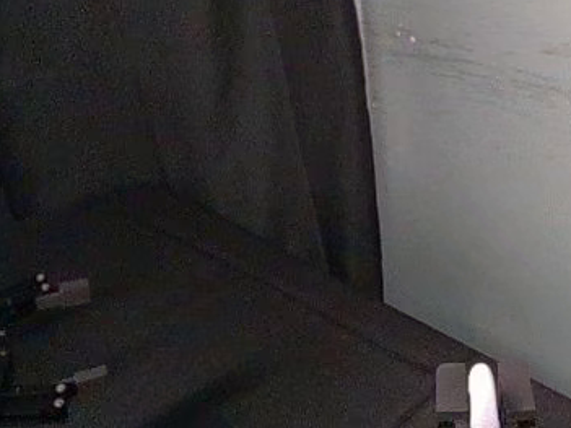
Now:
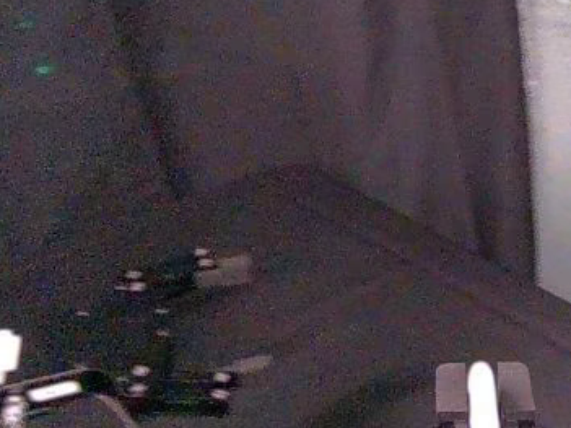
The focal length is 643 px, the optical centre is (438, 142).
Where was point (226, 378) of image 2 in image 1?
[66, 389]
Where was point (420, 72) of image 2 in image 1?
[267, 93]
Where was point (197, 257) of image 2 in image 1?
[38, 282]
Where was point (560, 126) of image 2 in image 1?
[398, 144]
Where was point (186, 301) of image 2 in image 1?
[26, 323]
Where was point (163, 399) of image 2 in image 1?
[3, 412]
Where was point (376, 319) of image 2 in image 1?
[214, 330]
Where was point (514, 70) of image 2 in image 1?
[356, 93]
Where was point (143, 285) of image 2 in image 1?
out of view
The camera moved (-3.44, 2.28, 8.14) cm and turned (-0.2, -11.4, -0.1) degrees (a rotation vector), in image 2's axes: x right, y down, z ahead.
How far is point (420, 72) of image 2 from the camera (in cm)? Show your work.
Same point in image 1: (267, 93)
Lens distortion: small
Corrected for the turn = (267, 93) rotated by (0.2, 11.4, 0.1) degrees = (399, 92)
Parallax in x = 399 - 420 = -21 px
Pixels from centre = 399 - 438 = -39 px
Depth = (focal length * move right - pixels from centre * move ahead) / parallax = (643 * (-3.44) - (-39) * 8.14) / (-21) = (-2211.92 - (-317.46)) / (-21) = -1894.46 / (-21) = 90.2 cm
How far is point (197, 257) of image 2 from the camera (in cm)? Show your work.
Same point in image 1: (38, 282)
Lens distortion: small
Corrected for the turn = (38, 282) rotated by (0.2, 11.4, 0.1) degrees = (198, 266)
Parallax in y = 266 - 257 = 9 px, too small to triangulate
Estimated depth ≈ 41.3 cm
